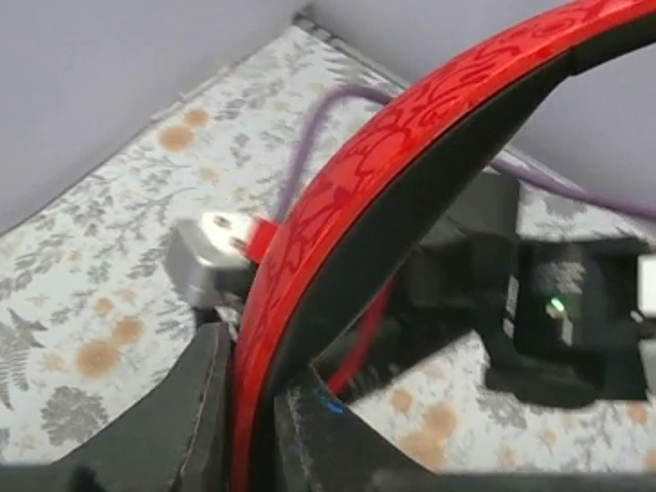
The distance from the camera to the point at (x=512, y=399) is 0.680 m.
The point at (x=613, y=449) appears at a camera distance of 0.662 m.
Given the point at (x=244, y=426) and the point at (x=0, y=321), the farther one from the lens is the point at (x=0, y=321).
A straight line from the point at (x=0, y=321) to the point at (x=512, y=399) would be 0.502 m long.
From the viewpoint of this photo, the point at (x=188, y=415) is 0.095 m away.
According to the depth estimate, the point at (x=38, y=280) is 0.701 m from the camera.
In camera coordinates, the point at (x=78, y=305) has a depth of 0.689 m.
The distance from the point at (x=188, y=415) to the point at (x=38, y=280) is 0.667 m.
